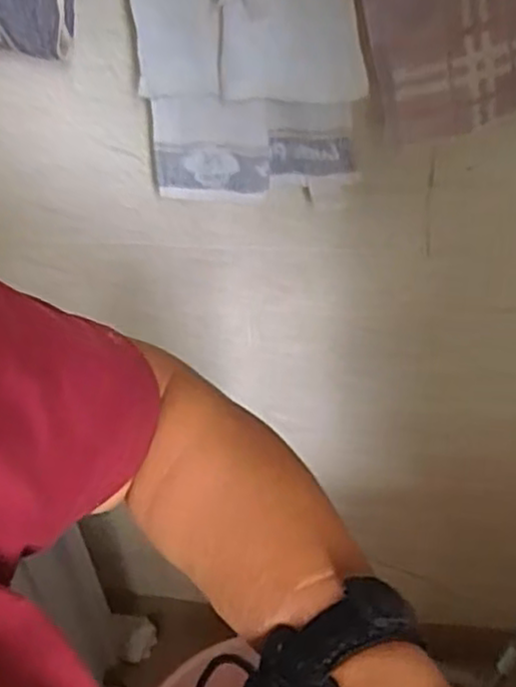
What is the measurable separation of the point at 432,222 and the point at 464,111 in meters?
0.15

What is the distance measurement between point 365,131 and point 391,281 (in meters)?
0.21

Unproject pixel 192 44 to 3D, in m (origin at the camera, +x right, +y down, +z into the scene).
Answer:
(-0.056, -0.257, 0.642)

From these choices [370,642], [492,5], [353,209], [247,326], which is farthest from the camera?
[247,326]

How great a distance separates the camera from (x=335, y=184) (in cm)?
72.7

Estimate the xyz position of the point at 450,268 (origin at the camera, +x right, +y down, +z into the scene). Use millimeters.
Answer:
(219, -84, 826)

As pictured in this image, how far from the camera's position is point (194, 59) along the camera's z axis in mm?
653

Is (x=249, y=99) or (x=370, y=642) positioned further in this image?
(x=249, y=99)

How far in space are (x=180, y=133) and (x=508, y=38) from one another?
30.3 centimetres

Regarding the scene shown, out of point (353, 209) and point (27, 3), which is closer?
point (27, 3)

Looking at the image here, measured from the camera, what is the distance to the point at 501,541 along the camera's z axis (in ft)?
3.64

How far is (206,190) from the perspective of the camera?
73.9 cm

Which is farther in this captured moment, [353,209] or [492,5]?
[353,209]

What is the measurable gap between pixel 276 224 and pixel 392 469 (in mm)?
452

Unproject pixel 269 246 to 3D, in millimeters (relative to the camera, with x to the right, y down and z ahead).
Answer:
(13, -106, 813)

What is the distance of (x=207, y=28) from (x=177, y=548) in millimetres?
474

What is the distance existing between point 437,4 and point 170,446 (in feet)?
1.54

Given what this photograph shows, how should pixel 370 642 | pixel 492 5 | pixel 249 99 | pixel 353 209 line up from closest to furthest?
pixel 370 642 → pixel 492 5 → pixel 249 99 → pixel 353 209

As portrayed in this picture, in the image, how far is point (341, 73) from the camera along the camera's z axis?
61.7 cm

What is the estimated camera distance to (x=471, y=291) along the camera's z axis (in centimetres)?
84.4

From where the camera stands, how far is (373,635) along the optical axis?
9.61 inches

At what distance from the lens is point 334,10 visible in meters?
0.57

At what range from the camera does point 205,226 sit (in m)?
0.80
